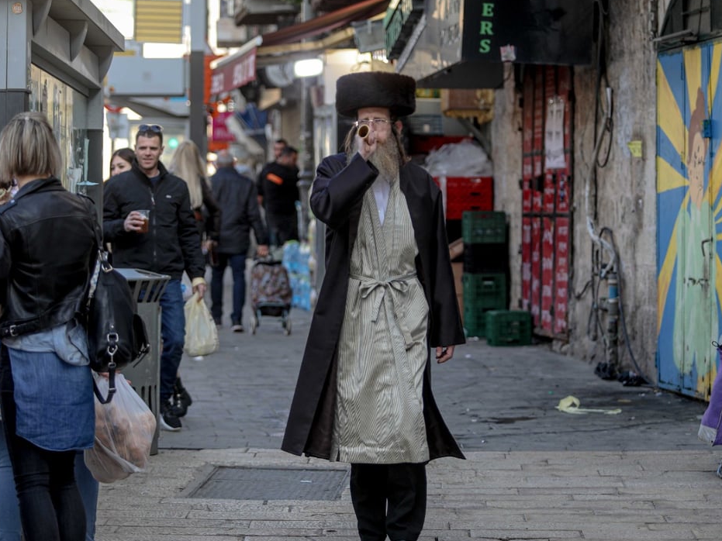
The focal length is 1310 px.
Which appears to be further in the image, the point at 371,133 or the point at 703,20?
the point at 703,20

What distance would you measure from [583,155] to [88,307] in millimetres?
8587

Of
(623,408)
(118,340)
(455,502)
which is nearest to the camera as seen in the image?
(118,340)

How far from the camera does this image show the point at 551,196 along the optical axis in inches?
529

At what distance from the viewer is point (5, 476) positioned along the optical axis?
4701 millimetres

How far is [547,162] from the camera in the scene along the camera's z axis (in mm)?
13560

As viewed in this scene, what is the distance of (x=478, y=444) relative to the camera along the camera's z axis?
8172 millimetres

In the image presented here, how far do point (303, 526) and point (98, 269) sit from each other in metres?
1.94

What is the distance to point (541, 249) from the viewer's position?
13738 mm

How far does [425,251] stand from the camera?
17.6ft

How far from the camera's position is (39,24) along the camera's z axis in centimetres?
540

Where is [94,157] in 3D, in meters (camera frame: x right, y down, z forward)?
(-1.44, -0.61, 7.06)

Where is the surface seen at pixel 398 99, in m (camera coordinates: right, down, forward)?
(0.15, -0.69, 5.31)

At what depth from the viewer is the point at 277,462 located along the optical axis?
7.60 metres

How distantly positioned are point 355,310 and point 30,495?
1523 millimetres

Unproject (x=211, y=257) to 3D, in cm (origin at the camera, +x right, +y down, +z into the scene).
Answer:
(-174, -15, 1524)

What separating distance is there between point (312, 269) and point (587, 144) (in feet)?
22.7

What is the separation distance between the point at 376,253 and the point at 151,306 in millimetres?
2548

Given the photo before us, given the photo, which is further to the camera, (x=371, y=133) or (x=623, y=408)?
(x=623, y=408)

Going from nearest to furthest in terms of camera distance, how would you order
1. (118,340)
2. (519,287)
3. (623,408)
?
(118,340), (623,408), (519,287)

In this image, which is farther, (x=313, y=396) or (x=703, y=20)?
(x=703, y=20)

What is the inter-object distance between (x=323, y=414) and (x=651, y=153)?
6.13 metres

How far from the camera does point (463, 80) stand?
15241 millimetres
